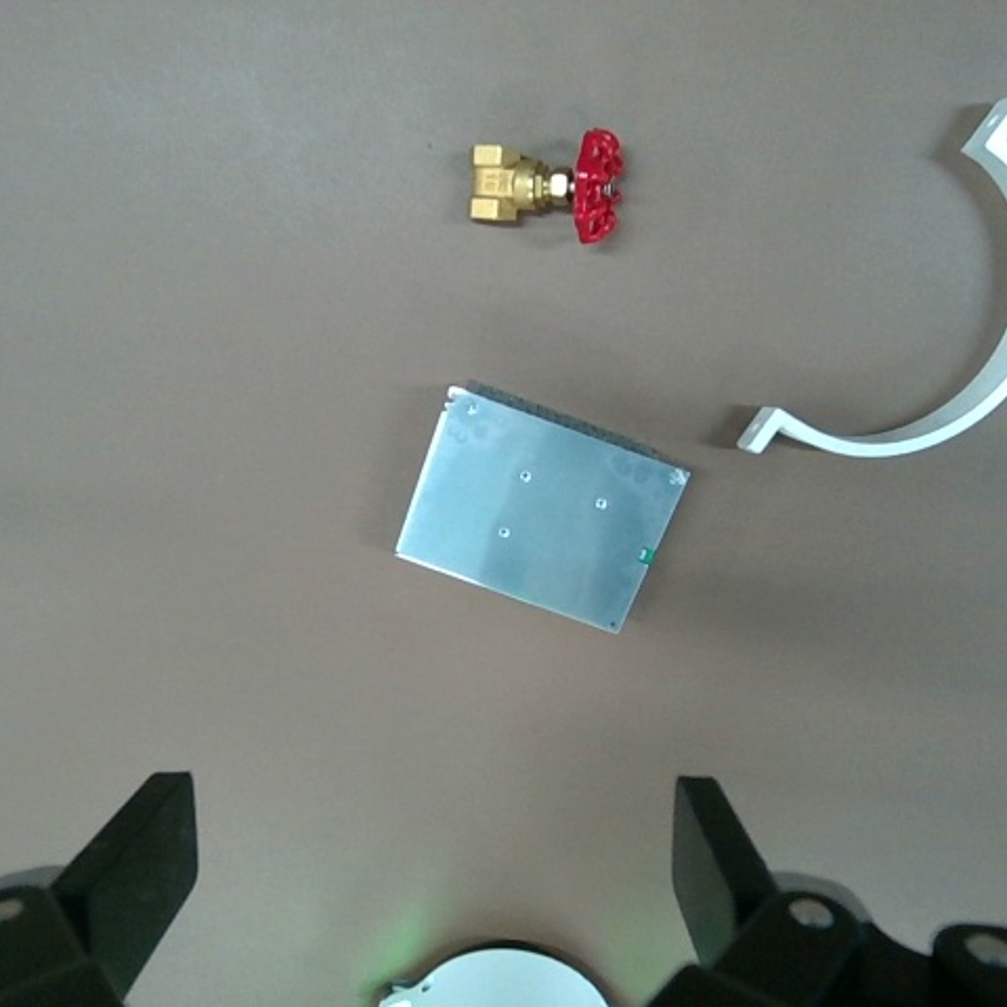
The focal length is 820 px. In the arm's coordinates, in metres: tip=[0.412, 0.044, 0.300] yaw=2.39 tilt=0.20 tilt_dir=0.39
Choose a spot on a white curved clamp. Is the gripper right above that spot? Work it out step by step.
White curved clamp: at (989, 145)
Where the gripper would land: (507, 495)
Offset right in the picture ~ 0.223 m
Offset up in the picture ~ 0.163 m
Picture right, in the arm's axes = (cos(yaw), sin(yaw)) = (cos(2.39), sin(2.39)) = (-0.731, 0.683)
Picture up, in the arm's axes = (-sin(yaw), cos(yaw)) = (-0.683, -0.731)
Move = offset right * picture right + offset up * picture up = 0.223 * (-0.731, 0.683) + 0.163 * (-0.683, -0.731) = (-0.274, 0.033) m
Goal = tip + move = (0.412, 0.044) + (-0.274, 0.033) = (0.138, 0.077) m
Length of the move = sqrt((-0.274)**2 + 0.033**2) = 0.276 m
Lined up (within 0.02 m)? 0.276 >= 0.02, so no
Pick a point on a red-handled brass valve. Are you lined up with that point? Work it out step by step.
Red-handled brass valve: at (512, 183)
Where the gripper would land: (507, 495)
Offset right in the picture ~ 0.004 m
Offset up in the picture ~ 0.153 m
Picture right, in the arm's axes = (cos(yaw), sin(yaw)) = (cos(2.39), sin(2.39)) = (-0.731, 0.683)
Picture up, in the arm's axes = (-sin(yaw), cos(yaw)) = (-0.683, -0.731)
Move = offset right * picture right + offset up * picture up = 0.004 * (-0.731, 0.683) + 0.153 * (-0.683, -0.731) = (-0.107, -0.109) m
Goal = tip + move = (0.412, 0.044) + (-0.107, -0.109) = (0.305, -0.065) m
Length of the move = sqrt((-0.107)**2 + (-0.109)**2) = 0.153 m
Lined up (within 0.02 m)? 0.153 >= 0.02, so no
